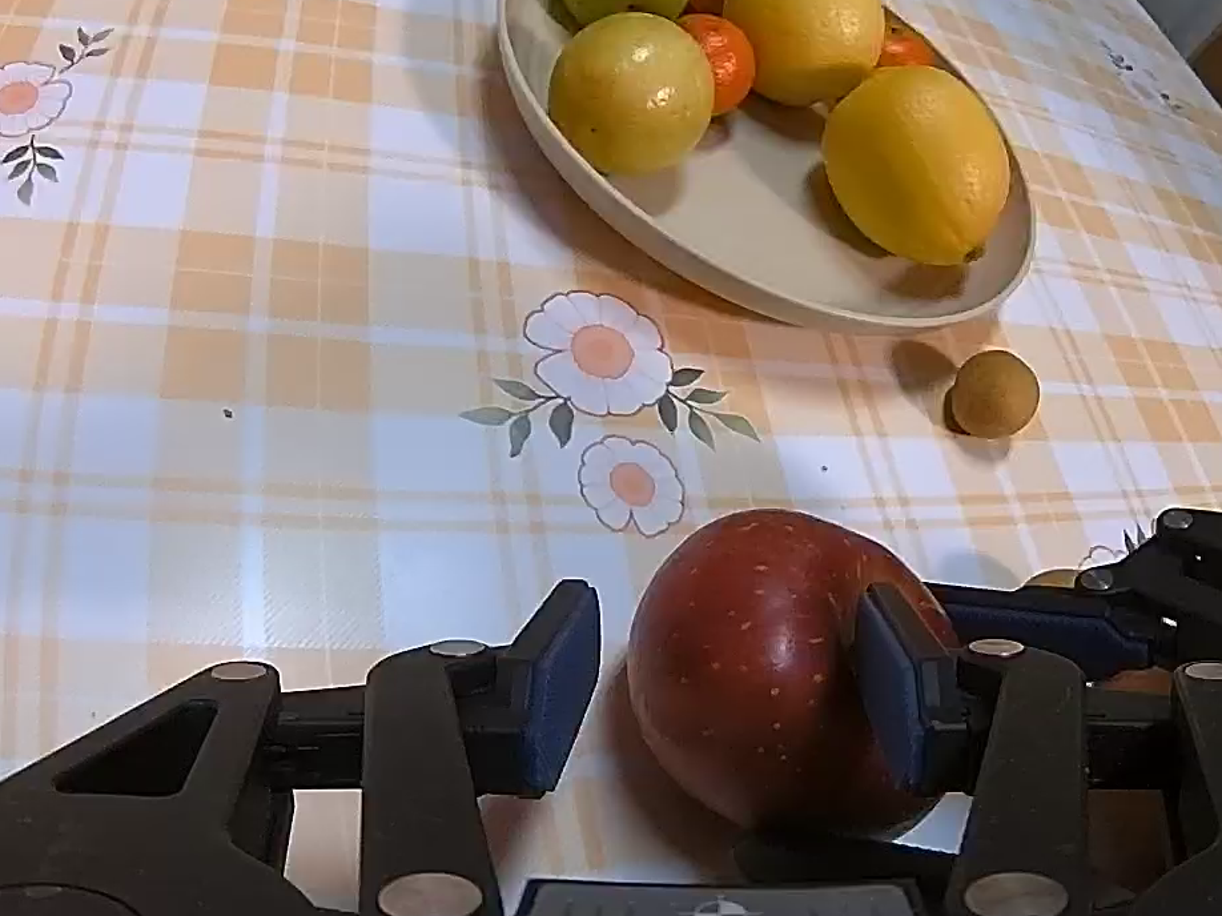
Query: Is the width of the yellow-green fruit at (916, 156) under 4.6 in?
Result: yes
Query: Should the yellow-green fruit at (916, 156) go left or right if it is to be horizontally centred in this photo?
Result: left
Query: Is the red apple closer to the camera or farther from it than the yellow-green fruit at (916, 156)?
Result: closer
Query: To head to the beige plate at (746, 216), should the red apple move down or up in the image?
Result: up
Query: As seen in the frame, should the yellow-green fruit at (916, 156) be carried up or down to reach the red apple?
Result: down
